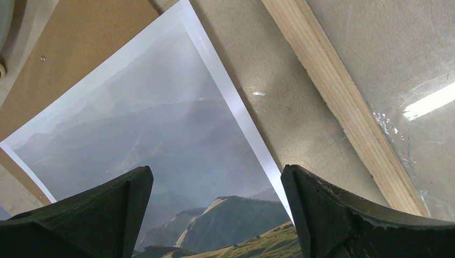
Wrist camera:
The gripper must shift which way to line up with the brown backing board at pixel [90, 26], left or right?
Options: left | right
left
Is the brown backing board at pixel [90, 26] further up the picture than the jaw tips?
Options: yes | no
yes
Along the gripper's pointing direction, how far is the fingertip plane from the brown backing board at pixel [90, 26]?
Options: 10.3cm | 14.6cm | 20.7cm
10.3cm
